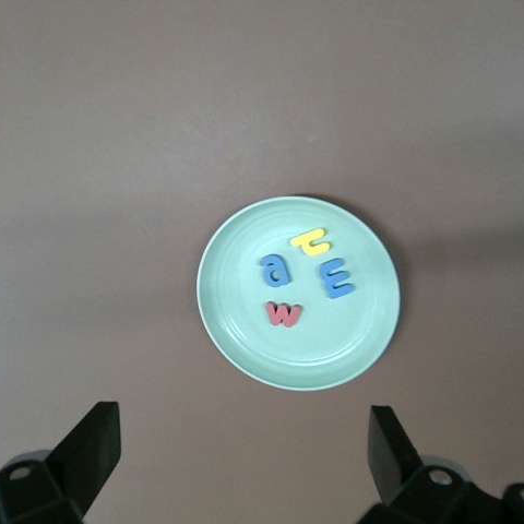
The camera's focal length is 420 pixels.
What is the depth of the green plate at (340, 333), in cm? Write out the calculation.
True span: about 19.9 cm
Edge pixels: (197, 293), (399, 293)
Span in the image = 399 - 197 = 202 px
Depth = focal length * true span / span in the image = 420 * 19.9 / 202 = 41.4 cm
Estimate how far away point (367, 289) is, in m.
0.413
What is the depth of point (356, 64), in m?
0.371
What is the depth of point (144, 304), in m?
0.480
